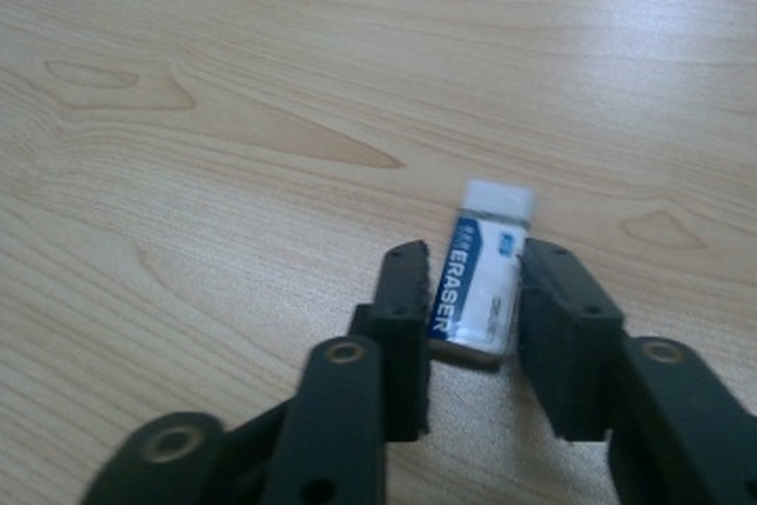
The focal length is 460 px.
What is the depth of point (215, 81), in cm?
15.1
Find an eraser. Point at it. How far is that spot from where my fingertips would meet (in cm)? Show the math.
Where the fingertips would meet: pixel (470, 278), depth ≈ 11.2 cm
Eraser: pixel (486, 276), depth ≈ 9.1 cm
Ahead = object depth - fingertip depth = 9.1 - 11.2 = -2.1 cm
Right of the fingertips ≈ 0.2 cm
Down from the fingertips ≈ -0.2 cm
Distance = sqrt(ahead^2 + right^2 + down^2) = sqrt((-2.1)^2 + 0.2^2 + (-0.2)^2) = 2.1 cm
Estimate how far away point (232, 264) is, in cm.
12.1
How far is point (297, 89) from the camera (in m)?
0.147
